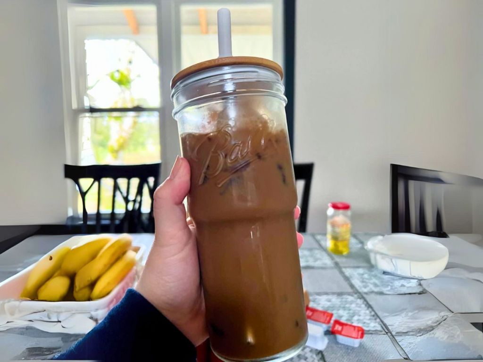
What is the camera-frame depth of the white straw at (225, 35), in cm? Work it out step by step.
Edges: (223, 7), (225, 57)
True span across the line of sight ≈ 4.9 cm
Span in the image = √((225 - 223)² + (57 - 7)²) = 50 px
Focal length ≈ 310 px
Depth = focal length × true span / span in the image = 310 × 4.9 / 50 = 30.4 cm
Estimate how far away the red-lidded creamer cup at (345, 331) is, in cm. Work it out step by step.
Edges: (330, 329), (363, 338)
True span across the line of sight ≈ 5.6 cm
Span in the image = √((363 - 330)² + (338 - 329)²) = 34 px
Depth = focal length × true span / span in the image = 310 × 5.6 / 34 = 51.1 cm
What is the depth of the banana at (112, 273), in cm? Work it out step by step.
Edges: (91, 299), (136, 254)
True span across the line of sight ≈ 12.3 cm
Span in the image = √((136 - 91)² + (299 - 254)²) = 64 px
Depth = focal length × true span / span in the image = 310 × 12.3 / 64 = 59.6 cm
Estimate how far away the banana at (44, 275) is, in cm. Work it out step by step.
Edges: (64, 246), (22, 297)
True span across the line of sight ≈ 13.3 cm
Span in the image = √((64 - 22)² + (297 - 246)²) = 66 px
Depth = focal length × true span / span in the image = 310 × 13.3 / 66 = 62.5 cm
